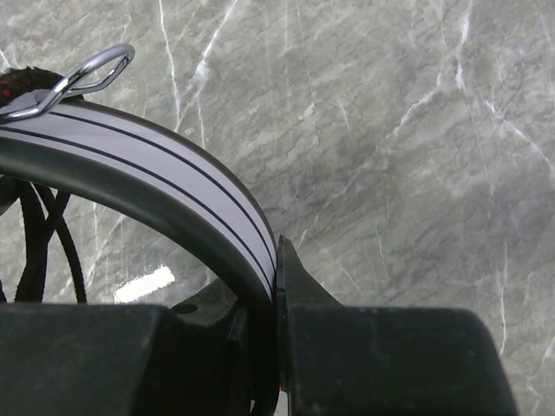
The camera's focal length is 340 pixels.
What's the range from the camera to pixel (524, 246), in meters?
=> 0.254 meters.
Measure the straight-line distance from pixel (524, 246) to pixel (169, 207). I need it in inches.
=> 10.9 inches.
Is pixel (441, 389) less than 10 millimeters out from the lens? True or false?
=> False.
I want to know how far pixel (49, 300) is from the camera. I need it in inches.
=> 12.1 inches.
